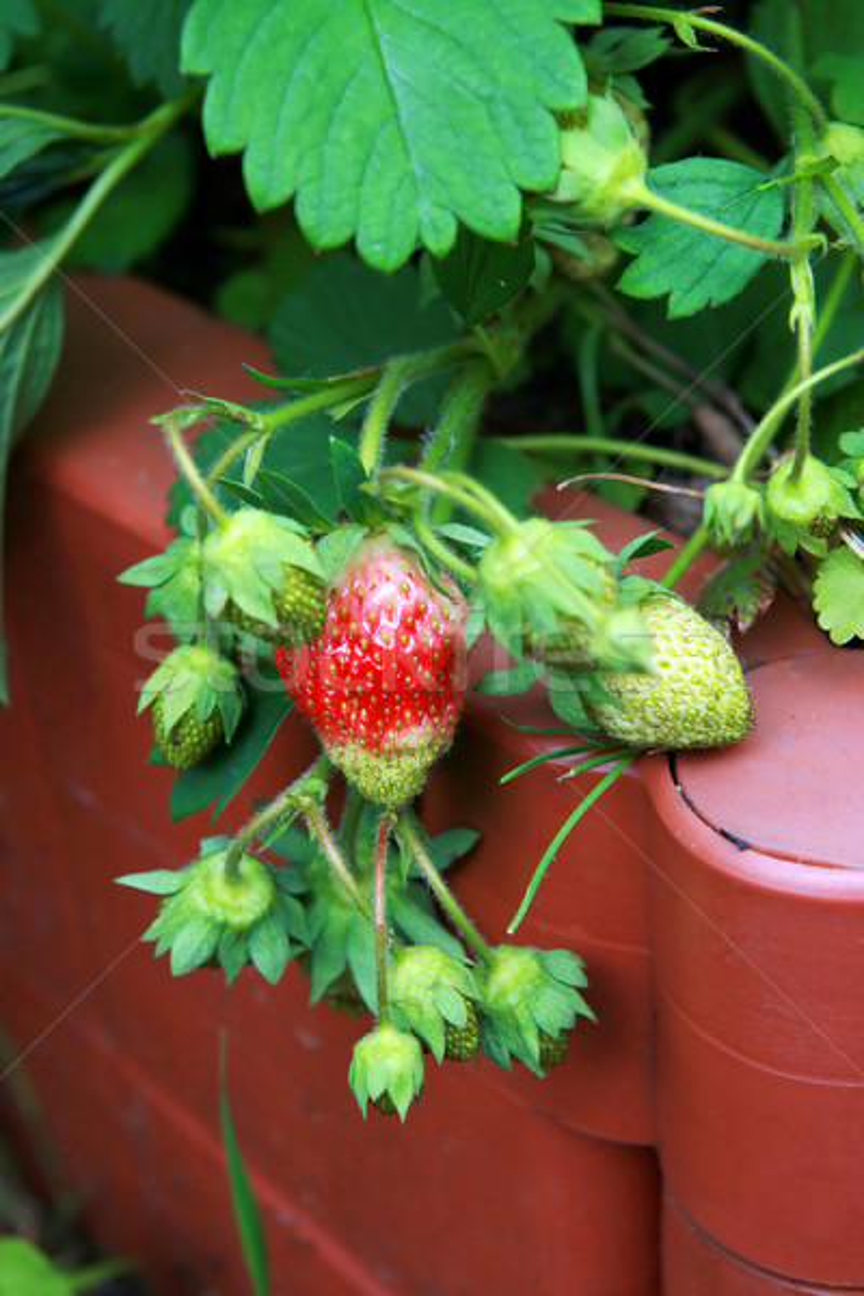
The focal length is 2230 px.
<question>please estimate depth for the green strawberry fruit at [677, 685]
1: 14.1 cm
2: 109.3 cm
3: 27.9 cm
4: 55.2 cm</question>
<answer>3</answer>
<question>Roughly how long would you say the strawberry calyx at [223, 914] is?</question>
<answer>2.6 cm</answer>
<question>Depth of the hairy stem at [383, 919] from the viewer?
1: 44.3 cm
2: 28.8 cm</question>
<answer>2</answer>
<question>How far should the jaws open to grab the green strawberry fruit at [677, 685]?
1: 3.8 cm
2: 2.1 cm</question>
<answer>2</answer>
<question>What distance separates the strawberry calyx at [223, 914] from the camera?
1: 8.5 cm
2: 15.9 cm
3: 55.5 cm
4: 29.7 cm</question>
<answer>4</answer>
